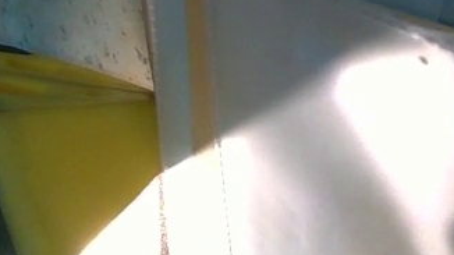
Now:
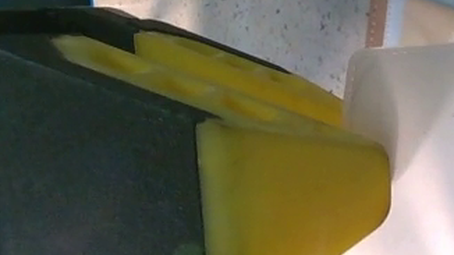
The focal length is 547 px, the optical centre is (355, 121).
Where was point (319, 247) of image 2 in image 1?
moved
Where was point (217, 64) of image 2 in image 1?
moved
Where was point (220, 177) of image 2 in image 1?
moved
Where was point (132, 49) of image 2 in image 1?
moved
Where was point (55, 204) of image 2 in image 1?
out of view
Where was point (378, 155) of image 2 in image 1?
moved
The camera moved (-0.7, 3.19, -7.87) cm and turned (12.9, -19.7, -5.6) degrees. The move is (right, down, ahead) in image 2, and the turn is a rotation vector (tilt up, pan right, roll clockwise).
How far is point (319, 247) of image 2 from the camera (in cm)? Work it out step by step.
In image 1: it moved, so can't triangulate
Depth ≈ 9.4 cm
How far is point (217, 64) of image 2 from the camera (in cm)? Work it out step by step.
In image 1: it moved, so can't triangulate
Depth ≈ 12.0 cm
